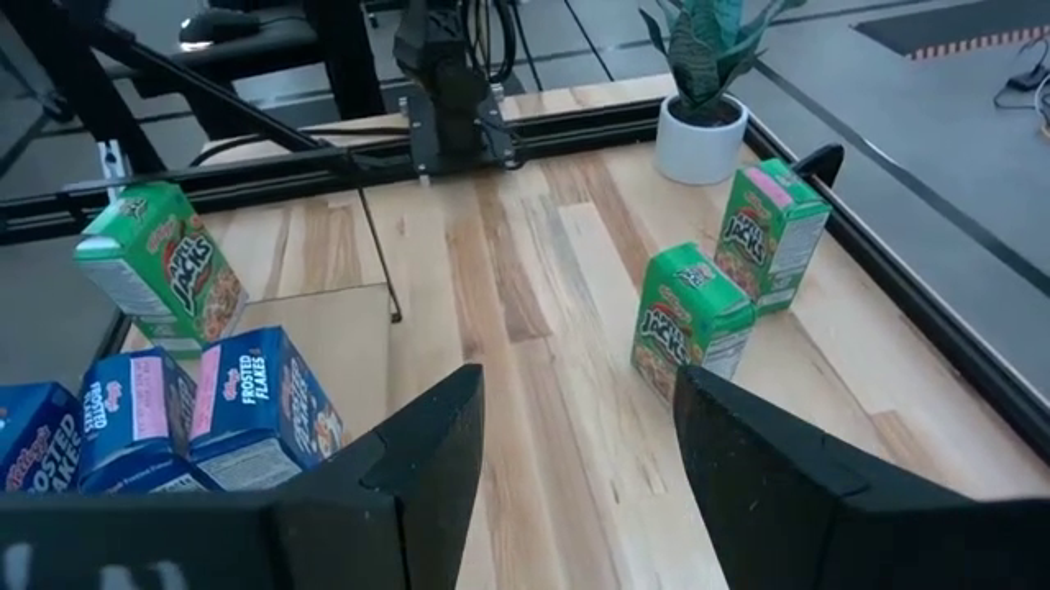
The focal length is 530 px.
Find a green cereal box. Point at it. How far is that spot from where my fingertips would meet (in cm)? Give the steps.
Where the fingertips would meet: pixel (583, 389), depth: about 10.9 cm
Green cereal box: pixel (148, 254), depth: about 38.4 cm
Forward = object depth - fingertip depth = 38.4 - 10.9 = 27.5 cm
Right of the fingertips: about -29.0 cm
Down from the fingertips: about -5.1 cm
Total distance = sqrt(forward^2 + right^2 + down^2) = sqrt(27.5^2 + (-29.0)^2 + (-5.1)^2) = 40.3 cm
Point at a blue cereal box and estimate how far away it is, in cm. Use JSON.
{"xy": [268, 425], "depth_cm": 24.7}
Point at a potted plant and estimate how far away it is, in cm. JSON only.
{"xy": [709, 51], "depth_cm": 54.7}
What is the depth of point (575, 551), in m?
0.36
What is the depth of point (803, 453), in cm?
6.8
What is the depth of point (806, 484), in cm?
6.2
